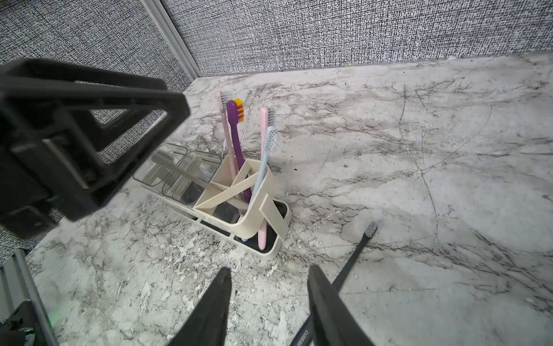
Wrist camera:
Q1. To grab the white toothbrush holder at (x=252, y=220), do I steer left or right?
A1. left

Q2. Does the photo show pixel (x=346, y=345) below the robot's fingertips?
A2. yes

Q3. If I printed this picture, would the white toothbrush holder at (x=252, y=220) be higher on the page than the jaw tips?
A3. yes

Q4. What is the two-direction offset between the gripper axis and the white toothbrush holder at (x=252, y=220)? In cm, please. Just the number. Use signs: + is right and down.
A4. (-1.9, 5.1)

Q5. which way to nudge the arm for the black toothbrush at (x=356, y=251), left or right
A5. right

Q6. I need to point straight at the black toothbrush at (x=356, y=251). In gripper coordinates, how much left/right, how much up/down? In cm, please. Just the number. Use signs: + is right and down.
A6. (11.1, 11.4)

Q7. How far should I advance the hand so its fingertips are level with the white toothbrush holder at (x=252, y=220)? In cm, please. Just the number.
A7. 9.9

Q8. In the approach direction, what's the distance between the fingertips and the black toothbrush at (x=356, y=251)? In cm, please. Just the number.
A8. 11.7

